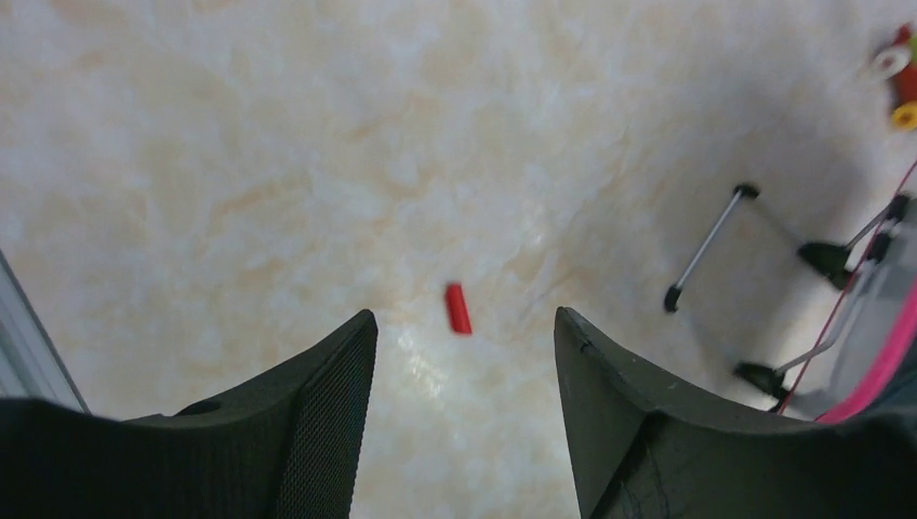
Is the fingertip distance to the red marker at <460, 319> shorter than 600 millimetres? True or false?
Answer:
True.
